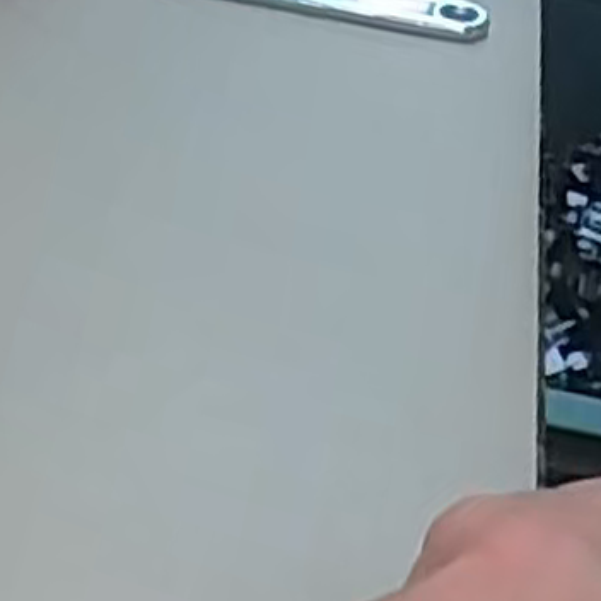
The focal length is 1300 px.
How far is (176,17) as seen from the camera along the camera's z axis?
545 mm

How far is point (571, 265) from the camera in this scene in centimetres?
67.7

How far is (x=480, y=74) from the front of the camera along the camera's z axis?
524 mm

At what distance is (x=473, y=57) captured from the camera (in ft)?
1.734

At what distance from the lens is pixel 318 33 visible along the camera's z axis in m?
0.539

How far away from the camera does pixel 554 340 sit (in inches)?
26.75

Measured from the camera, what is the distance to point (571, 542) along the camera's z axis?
0.670 ft

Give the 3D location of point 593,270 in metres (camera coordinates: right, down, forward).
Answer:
(0.149, -0.016, 0.675)

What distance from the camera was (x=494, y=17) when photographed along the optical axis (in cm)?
53.6

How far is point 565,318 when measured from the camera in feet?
2.219

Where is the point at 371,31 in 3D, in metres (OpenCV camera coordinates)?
(0.030, -0.113, 0.537)
